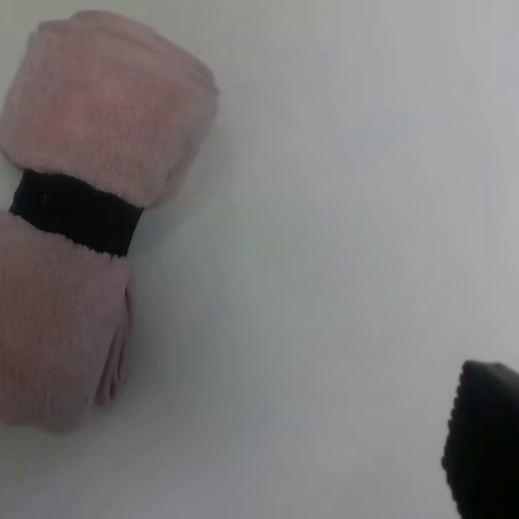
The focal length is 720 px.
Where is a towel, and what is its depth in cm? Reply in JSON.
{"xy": [77, 219], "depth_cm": 30.3}
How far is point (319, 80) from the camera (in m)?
0.34
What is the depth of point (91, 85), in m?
0.29
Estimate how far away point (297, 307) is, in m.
0.34
